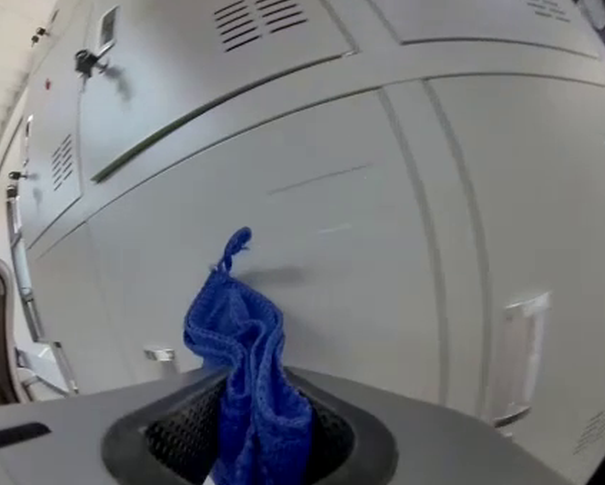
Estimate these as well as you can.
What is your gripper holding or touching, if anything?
A blue cloth
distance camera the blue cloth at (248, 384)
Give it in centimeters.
8.4 centimeters
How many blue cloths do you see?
Just one
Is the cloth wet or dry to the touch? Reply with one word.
Unknown
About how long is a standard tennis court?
A standard tennis court is about 24 metres long.
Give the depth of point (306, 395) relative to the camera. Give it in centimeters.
7.3 centimeters
